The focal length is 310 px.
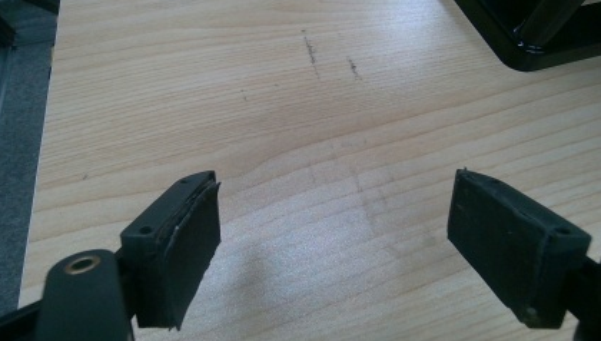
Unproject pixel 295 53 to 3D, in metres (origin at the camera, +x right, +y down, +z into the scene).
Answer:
(-0.003, -0.069, 0.184)

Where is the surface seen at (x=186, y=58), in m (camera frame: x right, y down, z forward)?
(-0.068, -0.067, 0.184)

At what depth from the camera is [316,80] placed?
17.4cm

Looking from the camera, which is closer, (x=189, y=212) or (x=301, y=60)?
(x=189, y=212)

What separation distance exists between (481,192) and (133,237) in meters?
0.08

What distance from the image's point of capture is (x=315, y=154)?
0.500 feet

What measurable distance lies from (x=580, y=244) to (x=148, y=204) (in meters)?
0.15

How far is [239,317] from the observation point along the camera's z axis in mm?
120

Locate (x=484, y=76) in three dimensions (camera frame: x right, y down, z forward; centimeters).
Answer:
(10.3, -5.2, 17.2)

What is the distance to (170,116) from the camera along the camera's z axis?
6.48 inches

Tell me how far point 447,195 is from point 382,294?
2.13 inches

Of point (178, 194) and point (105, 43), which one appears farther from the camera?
point (105, 43)

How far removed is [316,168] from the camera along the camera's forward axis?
5.86 inches

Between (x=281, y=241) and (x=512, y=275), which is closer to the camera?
(x=512, y=275)

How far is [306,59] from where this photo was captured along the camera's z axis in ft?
0.59

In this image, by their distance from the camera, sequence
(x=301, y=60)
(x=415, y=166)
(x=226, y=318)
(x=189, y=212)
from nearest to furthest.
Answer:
(x=189, y=212)
(x=226, y=318)
(x=415, y=166)
(x=301, y=60)

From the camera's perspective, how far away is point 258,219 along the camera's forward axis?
0.451 ft

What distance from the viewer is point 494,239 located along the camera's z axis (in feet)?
0.25

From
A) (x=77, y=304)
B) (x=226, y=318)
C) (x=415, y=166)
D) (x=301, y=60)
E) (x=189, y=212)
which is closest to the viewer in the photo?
(x=77, y=304)

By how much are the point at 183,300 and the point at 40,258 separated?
101 mm

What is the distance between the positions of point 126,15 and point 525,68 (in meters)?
0.24

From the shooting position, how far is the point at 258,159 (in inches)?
5.97

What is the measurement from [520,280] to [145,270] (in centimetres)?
8.2
